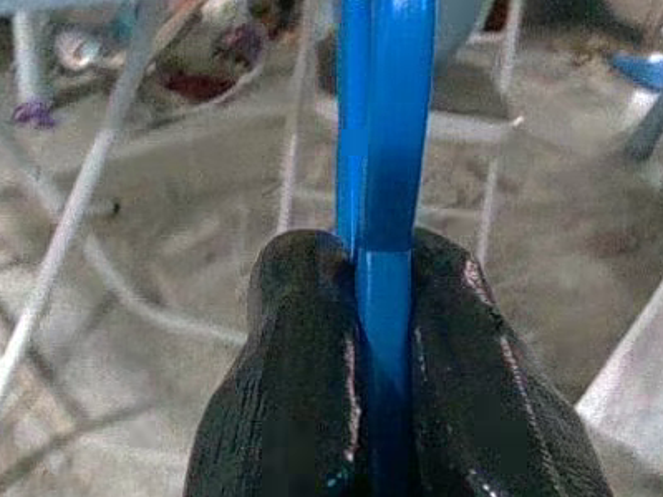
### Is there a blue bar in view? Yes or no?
yes

